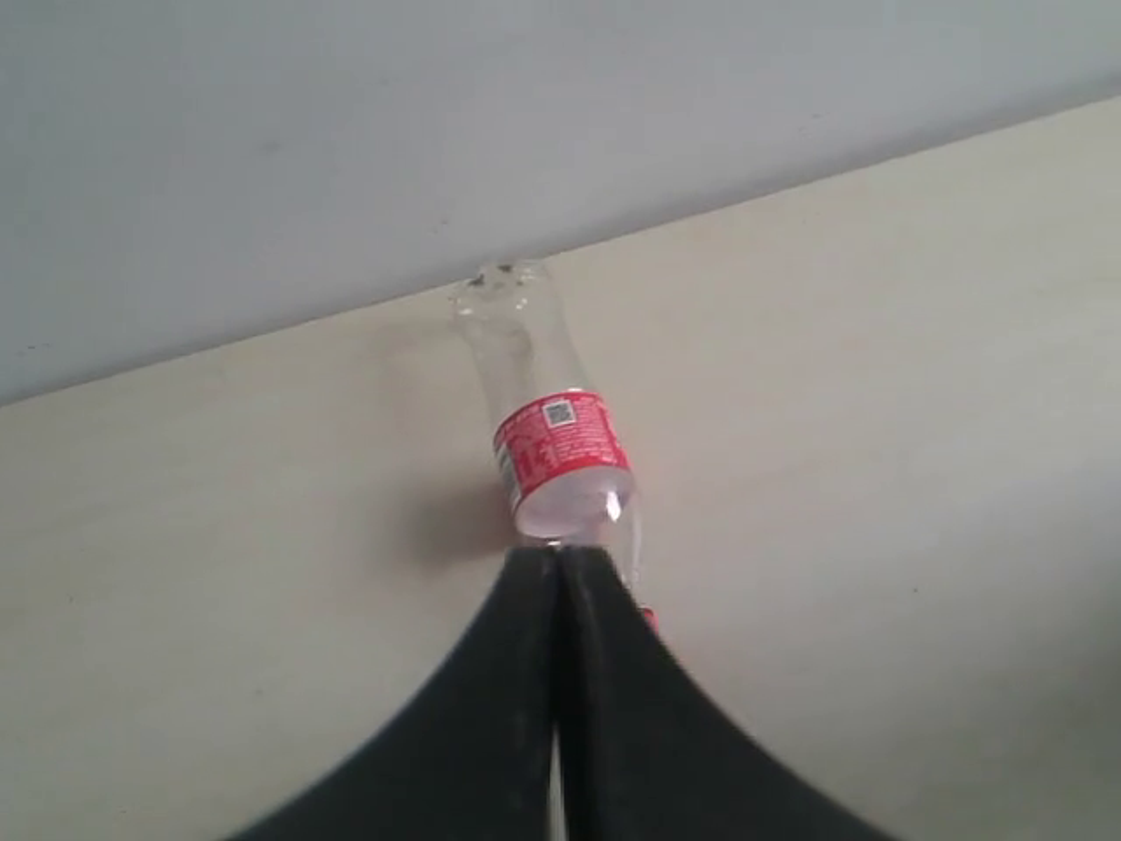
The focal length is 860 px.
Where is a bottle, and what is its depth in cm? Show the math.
Location: (563, 459)
Endpoints: (494, 447), (608, 413)
Size in the image = √((608 - 494)² + (447 - 413)²) = 119 px
Actual size ≈ 5.9 cm
Depth = focal length · actual size / size in the image = 860 · 5.9 / 119 = 42.6 cm
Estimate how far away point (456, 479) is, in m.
0.472
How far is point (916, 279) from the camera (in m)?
0.536
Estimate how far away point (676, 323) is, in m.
0.529
